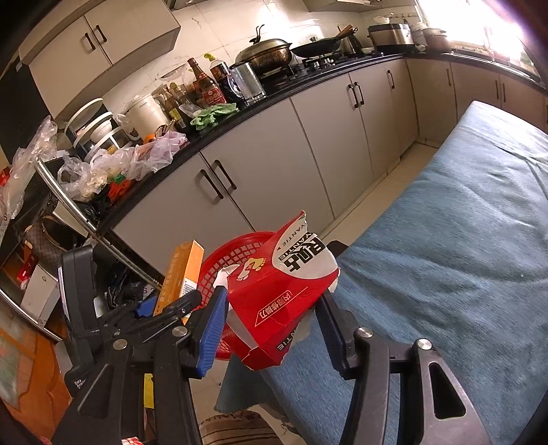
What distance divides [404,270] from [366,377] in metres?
0.11

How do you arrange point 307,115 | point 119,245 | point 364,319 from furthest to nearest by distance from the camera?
1. point 307,115
2. point 119,245
3. point 364,319

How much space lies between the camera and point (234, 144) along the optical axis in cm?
65.3

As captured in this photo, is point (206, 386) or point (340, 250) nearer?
point (340, 250)

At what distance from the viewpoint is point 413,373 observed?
0.172 ft

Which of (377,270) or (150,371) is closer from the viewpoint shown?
(150,371)

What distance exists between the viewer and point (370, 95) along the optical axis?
0.83 m

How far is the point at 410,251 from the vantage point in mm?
143

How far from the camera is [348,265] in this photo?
0.536ft

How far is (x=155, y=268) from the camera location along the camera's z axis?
0.70 m

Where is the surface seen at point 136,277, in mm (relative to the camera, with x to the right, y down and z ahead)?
(-526, 162, 700)

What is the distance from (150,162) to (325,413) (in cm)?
66.8

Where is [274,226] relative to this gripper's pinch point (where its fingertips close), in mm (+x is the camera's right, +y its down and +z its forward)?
(22, -82, 780)

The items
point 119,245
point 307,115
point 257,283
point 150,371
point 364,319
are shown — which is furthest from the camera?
point 307,115

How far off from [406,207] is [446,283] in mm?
86

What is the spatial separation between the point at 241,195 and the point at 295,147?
291mm

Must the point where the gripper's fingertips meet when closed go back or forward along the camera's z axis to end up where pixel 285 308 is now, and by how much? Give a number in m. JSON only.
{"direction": "back", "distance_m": 0.028}

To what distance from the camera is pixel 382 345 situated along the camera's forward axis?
0.210 feet

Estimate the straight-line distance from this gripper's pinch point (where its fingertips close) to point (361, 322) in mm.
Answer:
68

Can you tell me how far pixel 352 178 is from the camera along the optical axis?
1036mm

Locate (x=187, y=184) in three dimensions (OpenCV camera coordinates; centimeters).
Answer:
(-26.5, -17.0, 63.3)

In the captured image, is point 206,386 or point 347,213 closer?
point 206,386

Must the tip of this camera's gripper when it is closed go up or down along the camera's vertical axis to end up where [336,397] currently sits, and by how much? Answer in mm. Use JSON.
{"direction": "down", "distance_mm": 68}

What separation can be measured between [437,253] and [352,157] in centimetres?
98.4

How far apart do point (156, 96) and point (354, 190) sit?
111.3 cm

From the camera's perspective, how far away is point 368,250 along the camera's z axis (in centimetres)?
16.3

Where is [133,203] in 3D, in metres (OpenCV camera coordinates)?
(-0.428, -0.106, 0.558)
